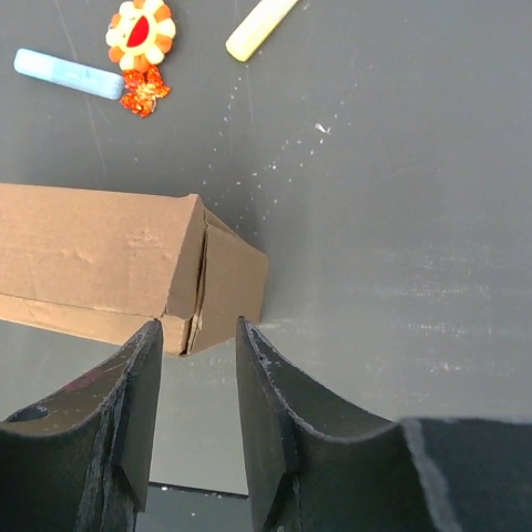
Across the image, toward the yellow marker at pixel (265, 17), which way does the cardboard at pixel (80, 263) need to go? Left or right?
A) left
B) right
B)
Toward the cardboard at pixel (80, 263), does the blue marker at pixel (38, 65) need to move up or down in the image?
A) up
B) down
B)
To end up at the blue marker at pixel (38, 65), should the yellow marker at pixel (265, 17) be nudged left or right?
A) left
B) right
A)
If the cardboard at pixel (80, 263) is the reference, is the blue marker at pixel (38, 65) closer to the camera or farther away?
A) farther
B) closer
A)
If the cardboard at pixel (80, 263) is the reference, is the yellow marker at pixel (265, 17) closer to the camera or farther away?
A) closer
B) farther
B)
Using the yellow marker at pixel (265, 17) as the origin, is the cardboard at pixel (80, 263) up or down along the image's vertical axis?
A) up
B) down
B)
